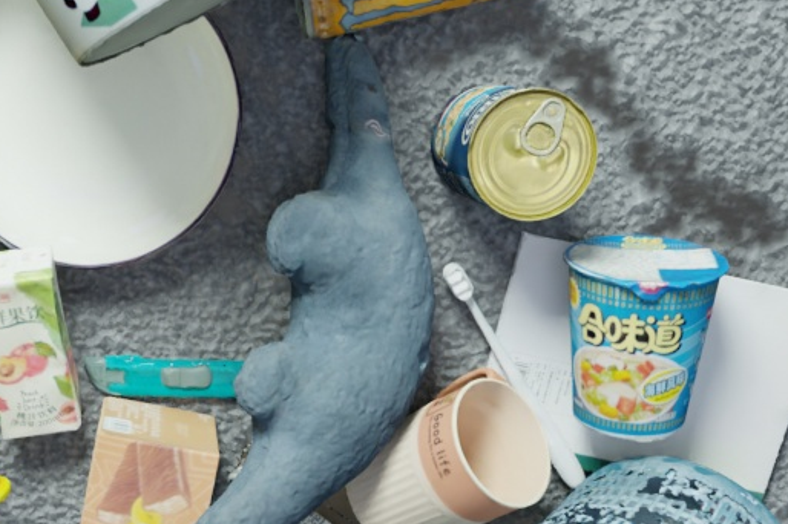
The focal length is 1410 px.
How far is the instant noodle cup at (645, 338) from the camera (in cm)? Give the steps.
Edges: (645, 235), (645, 440)
Real span ≈ 12.9 cm
Span in the image = 440 − 235 = 205 px
Distance = focal length × real span / span in the image = 1410 × 12.9 / 205 = 88.7 cm
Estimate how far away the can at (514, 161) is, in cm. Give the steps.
Edges: (431, 153), (598, 153)
Real span ≈ 10.1 cm
Span in the image = 598 − 431 = 167 px
Distance = focal length × real span / span in the image = 1410 × 10.1 / 167 = 85.3 cm
